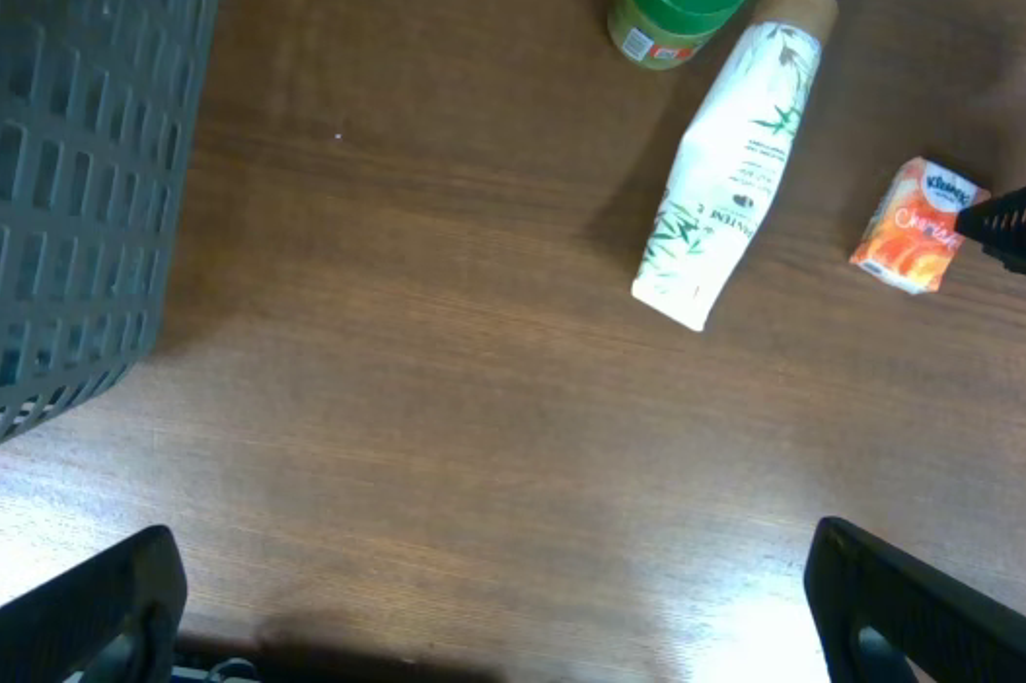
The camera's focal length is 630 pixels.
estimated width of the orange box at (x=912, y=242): 5.4 centimeters
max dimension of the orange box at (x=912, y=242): 8.0 centimeters
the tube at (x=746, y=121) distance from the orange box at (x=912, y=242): 13.4 centimeters
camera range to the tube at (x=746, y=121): 38.4 centimeters
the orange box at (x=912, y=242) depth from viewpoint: 40.0 centimeters
